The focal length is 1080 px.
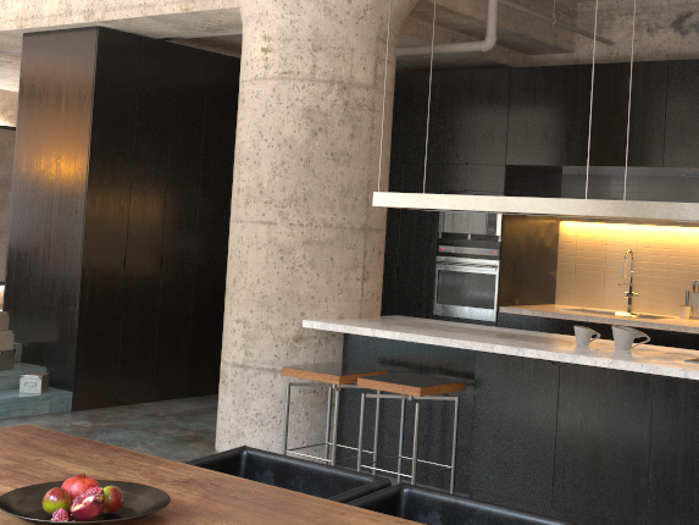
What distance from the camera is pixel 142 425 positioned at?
27.2 feet

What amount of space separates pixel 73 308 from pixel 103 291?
27 cm

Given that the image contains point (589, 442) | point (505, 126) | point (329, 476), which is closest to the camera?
point (329, 476)

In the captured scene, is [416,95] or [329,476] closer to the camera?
[329,476]

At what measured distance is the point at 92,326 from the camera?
8.79 meters

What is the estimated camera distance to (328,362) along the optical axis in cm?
717

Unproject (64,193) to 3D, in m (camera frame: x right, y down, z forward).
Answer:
(-2.26, -0.56, 8.83)

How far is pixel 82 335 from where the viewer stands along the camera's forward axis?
8.72 meters

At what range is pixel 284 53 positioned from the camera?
23.3 feet

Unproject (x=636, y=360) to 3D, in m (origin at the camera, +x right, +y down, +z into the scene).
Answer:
(1.50, 0.51, 5.59)

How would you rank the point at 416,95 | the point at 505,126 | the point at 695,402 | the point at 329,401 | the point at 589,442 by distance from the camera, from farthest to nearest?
the point at 416,95, the point at 505,126, the point at 329,401, the point at 589,442, the point at 695,402

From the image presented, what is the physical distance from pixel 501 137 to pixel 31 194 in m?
3.95

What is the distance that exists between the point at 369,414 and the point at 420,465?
1.64ft

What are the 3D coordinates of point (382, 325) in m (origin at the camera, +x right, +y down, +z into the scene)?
(0.21, 0.40, 6.89)

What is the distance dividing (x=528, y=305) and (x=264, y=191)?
3376 millimetres

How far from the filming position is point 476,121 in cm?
942

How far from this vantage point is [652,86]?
8349mm

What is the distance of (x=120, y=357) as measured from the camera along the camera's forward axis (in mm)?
9024

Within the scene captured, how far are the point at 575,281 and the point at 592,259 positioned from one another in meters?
0.27

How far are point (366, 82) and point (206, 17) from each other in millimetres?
1490

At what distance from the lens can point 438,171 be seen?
968 centimetres

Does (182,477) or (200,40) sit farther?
(200,40)

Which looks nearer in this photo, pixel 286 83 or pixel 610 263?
pixel 286 83
